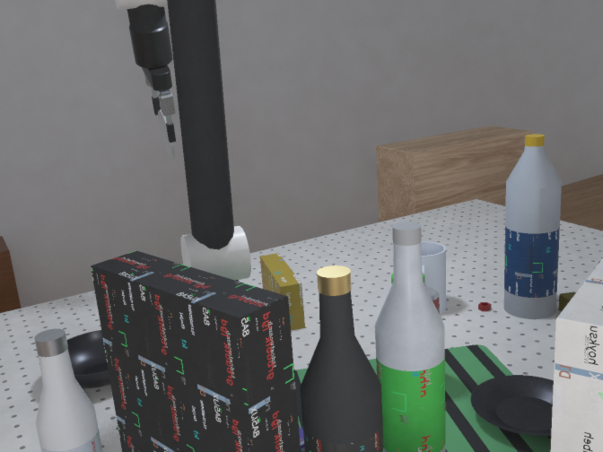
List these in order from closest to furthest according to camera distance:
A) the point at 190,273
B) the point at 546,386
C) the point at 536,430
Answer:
the point at 190,273, the point at 536,430, the point at 546,386

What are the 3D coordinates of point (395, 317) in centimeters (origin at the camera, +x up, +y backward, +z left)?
(-9.7, -71.5, -10.0)

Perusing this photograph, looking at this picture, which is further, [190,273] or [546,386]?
[546,386]

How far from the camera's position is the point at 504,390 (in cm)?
92.7

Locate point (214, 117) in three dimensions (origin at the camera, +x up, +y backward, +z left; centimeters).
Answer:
(14.4, -88.7, 11.6)

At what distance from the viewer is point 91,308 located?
4.388ft

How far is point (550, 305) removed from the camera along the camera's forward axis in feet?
3.79

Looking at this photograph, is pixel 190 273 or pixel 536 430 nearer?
pixel 190 273

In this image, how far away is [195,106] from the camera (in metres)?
0.87

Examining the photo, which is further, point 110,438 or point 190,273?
point 110,438

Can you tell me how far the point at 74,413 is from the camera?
67.8 centimetres

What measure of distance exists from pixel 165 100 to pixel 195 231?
32.2 cm

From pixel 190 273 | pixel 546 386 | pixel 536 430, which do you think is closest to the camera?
pixel 190 273

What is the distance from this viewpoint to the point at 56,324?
127.6 centimetres

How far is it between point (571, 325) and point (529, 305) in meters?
0.66

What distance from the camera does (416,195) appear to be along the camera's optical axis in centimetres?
207.5

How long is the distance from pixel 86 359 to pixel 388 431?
572mm

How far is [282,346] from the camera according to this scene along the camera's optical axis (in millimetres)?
537

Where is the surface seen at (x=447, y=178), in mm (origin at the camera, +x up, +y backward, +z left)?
(152, -2120, -461)

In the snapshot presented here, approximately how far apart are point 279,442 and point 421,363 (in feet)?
0.72

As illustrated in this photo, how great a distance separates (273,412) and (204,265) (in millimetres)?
430

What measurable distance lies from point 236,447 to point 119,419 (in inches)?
7.61

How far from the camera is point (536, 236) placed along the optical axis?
1114mm
